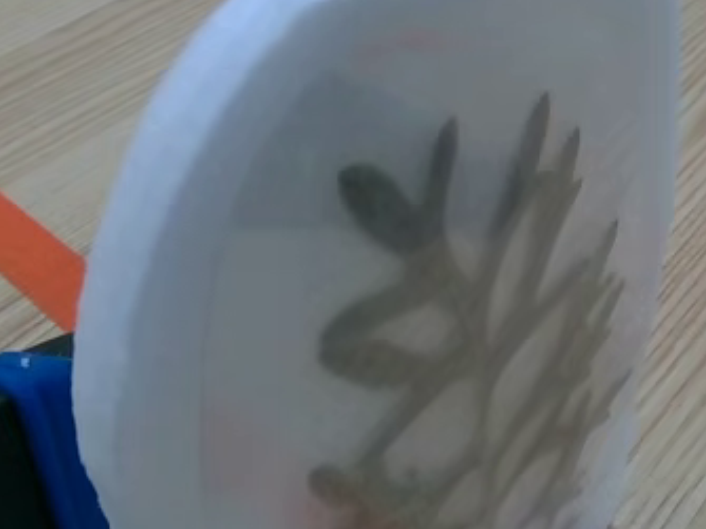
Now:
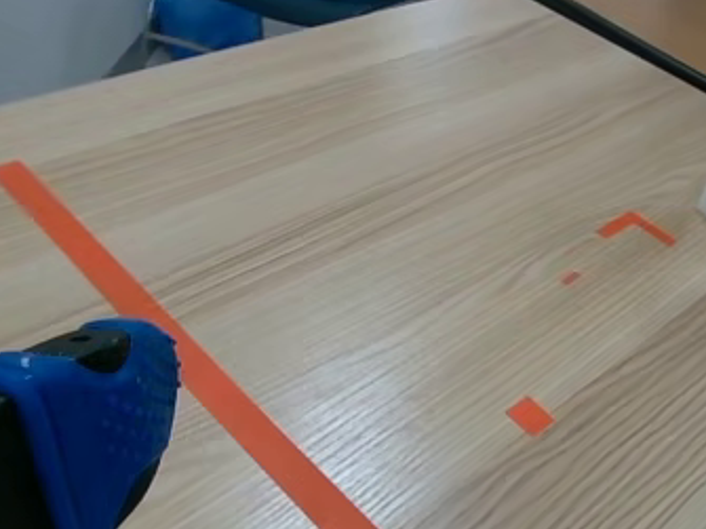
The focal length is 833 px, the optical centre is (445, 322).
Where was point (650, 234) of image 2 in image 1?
out of view
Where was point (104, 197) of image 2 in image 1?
[16, 126]
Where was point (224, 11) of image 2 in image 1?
out of view
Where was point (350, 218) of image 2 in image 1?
hidden
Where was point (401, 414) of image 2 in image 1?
hidden
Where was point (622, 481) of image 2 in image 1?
out of view
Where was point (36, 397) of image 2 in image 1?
on the gripper
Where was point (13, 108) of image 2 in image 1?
out of view
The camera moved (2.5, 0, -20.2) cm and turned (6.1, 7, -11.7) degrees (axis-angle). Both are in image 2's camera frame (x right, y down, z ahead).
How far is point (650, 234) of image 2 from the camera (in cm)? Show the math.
In image 1: out of view, so can't triangulate
Estimated depth ≈ 56.6 cm
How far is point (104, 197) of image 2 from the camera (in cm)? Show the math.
In image 1: (16, 126)
Lens distortion: small
With the camera's turn undone = (16, 126) rotated by (-6.1, -7, 11.7) degrees = (-65, 110)
Shift in x = -65 − 104 = -169 px
Pixels from centre = -65 − 445 = -510 px
Depth = (focal length × move right − pixels from centre × move ahead) ÷ shift = (833 × 2.5 − (-510) × (-20.2)) ÷ (-169) = (2082.5 − 10302) ÷ (-169) = -8219.5 ÷ (-169) = 48.6 cm
